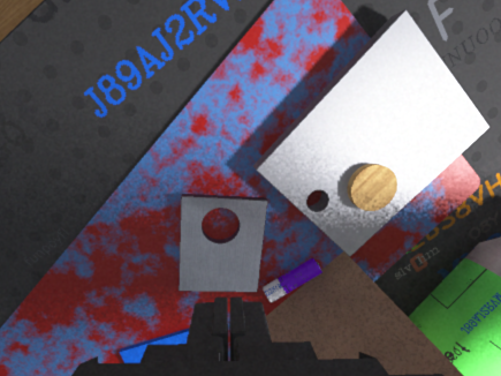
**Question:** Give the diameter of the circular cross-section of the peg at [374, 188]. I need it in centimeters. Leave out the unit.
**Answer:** 3.5

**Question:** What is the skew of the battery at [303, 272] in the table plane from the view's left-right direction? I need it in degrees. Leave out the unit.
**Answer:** 31

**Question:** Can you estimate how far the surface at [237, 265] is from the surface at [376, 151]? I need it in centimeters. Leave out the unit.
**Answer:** 13.6

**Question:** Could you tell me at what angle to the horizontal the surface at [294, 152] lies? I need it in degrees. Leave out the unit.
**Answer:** 0

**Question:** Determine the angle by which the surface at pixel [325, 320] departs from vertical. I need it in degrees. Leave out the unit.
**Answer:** 29

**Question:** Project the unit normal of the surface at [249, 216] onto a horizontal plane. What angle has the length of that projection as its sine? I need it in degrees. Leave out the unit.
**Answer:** 0

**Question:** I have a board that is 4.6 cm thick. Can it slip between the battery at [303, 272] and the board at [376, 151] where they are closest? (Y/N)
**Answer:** N.

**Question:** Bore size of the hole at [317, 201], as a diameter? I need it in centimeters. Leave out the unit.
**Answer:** 1.8

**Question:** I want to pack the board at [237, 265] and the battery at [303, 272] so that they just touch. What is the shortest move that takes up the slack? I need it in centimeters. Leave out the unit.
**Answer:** 0.5

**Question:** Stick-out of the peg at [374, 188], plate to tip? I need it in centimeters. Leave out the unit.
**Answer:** 0.6

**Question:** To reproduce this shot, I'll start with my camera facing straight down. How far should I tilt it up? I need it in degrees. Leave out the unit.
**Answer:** 17

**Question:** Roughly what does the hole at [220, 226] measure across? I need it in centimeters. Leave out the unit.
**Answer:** 3.0

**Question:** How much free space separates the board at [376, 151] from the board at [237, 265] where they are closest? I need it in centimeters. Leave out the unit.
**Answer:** 1.1

